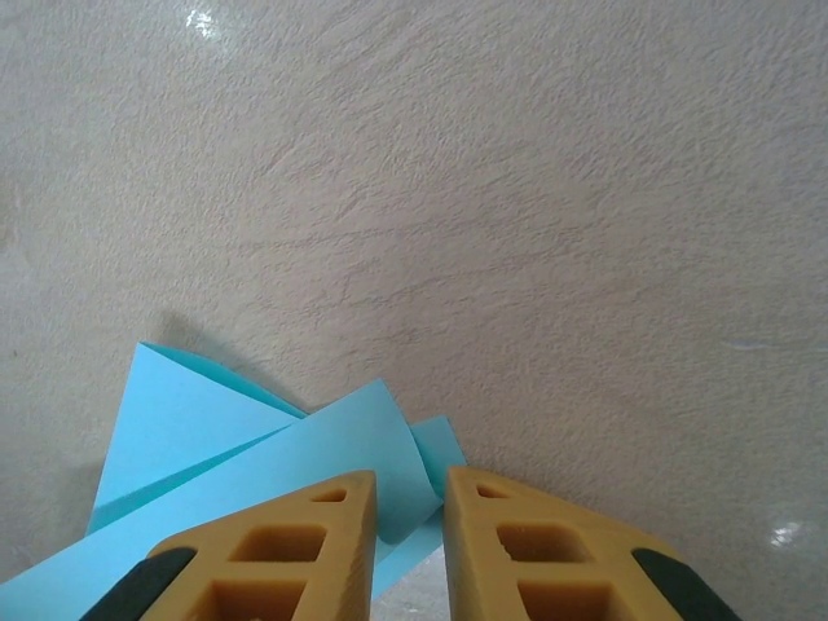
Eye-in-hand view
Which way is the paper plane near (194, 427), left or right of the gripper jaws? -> Left, that's it.
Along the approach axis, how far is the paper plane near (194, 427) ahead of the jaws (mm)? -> Roughly 15 mm ahead of the tips.
